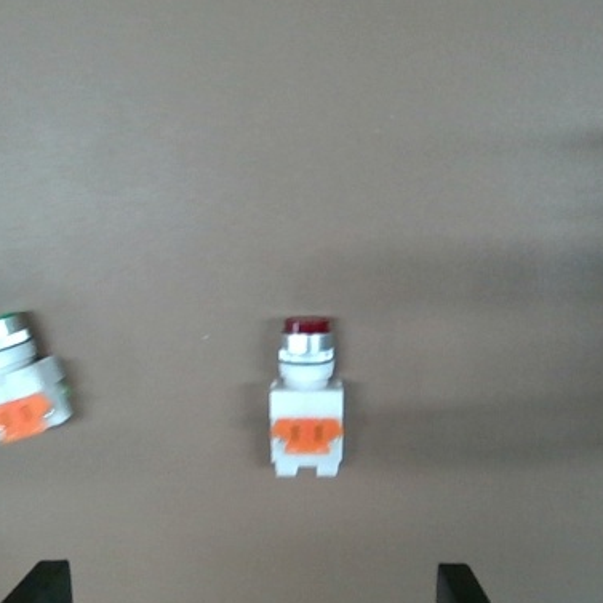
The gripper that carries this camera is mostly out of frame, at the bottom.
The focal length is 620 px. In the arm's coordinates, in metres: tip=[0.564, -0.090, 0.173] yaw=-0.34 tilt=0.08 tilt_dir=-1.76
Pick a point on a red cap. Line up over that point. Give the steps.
Red cap: pixel (296, 325)
Spot straight below the gripper: (269, 434)
Offset right in the image ≈ 0.016 m
Offset up in the image ≈ 0.054 m
Image right, in the arm's axes = (cos(yaw), sin(yaw)) = (cos(-0.34), sin(-0.34)) = (0.943, -0.333)
Image up, in the arm's axes = (-sin(yaw), cos(yaw)) = (0.333, 0.943)
Move = offset right × image right + offset up × image up = 0.016 × (0.943, -0.333) + 0.054 × (0.333, 0.943) = (0.033, 0.046) m
Goal = tip + move = (0.564, -0.090) + (0.033, 0.046) = (0.597, -0.044) m
Distance to move = √(0.033² + 0.046²) = 0.057 m
Lined up before moving (within 0.02 m)? 0.057 ≥ 0.02, so no
